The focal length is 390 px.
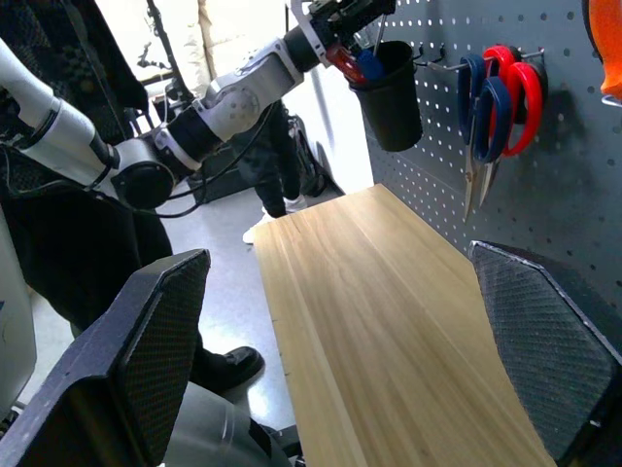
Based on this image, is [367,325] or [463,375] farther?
[367,325]

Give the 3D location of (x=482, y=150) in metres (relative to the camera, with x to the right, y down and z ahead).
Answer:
(0.150, -0.070, 0.326)

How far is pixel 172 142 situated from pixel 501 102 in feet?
1.025

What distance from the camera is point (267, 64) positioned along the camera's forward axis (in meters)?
0.379

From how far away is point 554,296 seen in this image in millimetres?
69

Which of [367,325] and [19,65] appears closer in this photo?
[19,65]

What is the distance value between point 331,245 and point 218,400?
0.295 m

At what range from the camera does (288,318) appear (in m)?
0.527

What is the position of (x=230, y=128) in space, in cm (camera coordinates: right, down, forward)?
(-7.9, -10.9, 40.3)

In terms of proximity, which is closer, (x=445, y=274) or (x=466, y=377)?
(x=466, y=377)

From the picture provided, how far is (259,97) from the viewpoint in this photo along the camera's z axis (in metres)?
0.393

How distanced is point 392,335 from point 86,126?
396 mm

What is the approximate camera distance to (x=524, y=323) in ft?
0.258

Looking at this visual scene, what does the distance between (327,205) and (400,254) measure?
236mm

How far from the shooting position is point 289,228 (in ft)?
2.430

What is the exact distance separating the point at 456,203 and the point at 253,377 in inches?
39.01

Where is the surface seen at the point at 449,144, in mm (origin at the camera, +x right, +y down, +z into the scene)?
(191, -117, 510)

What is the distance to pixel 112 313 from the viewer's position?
6.8 cm

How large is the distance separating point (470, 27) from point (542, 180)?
166mm

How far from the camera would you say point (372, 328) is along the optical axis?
47.3 cm

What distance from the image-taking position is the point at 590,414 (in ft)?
0.203

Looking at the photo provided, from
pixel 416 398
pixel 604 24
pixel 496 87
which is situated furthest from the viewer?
pixel 416 398

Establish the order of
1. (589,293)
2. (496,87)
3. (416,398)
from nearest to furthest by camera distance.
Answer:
(589,293)
(496,87)
(416,398)
